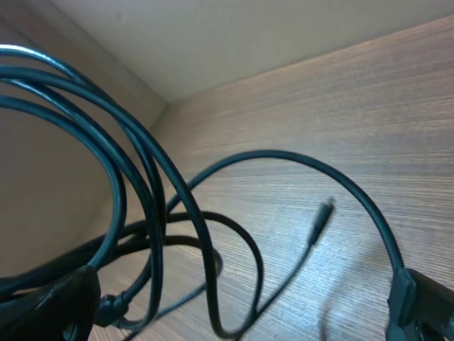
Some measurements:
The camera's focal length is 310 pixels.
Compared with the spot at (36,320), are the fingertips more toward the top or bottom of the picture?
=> top
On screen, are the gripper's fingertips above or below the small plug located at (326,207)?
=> below
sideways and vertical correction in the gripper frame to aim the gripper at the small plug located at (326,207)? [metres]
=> 0.081 right, 0.102 down
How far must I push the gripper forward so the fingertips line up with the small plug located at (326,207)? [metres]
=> 0.210
